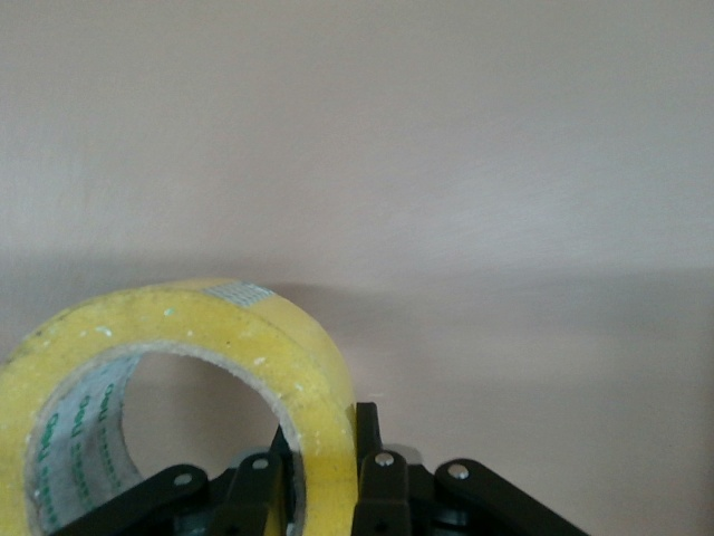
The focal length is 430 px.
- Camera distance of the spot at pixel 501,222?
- about 22.4 cm
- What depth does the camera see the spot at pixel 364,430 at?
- about 13.7 cm
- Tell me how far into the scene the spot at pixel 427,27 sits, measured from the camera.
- about 21.6 cm
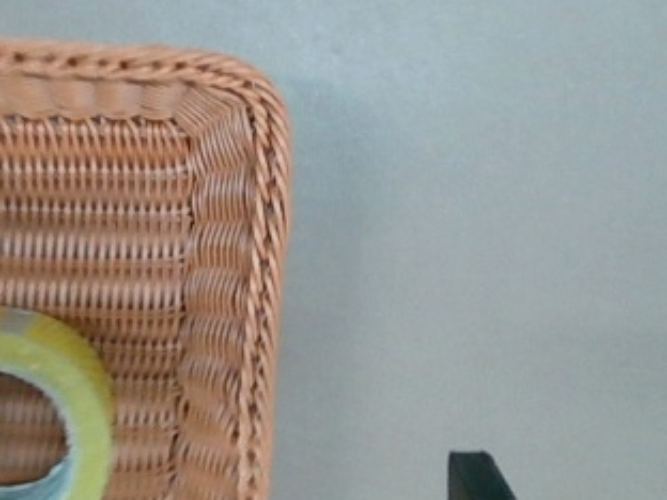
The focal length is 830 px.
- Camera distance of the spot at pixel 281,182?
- about 35.8 cm
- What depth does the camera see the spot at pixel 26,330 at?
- about 37.0 cm
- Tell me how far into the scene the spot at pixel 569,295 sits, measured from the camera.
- about 46.4 cm
